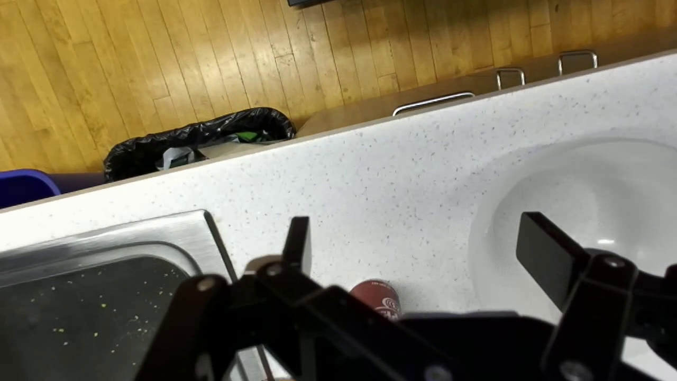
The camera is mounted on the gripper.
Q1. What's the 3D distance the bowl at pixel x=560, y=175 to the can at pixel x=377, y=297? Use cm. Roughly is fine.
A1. approx. 21 cm

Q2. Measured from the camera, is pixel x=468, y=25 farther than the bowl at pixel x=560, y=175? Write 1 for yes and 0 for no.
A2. 1

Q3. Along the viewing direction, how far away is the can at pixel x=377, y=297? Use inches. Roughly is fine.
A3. approx. 15 in

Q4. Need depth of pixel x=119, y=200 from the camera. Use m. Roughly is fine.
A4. approx. 0.39 m

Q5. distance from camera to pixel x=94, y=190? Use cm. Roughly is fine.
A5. approx. 39 cm

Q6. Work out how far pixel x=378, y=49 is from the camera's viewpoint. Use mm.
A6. approx. 1148 mm

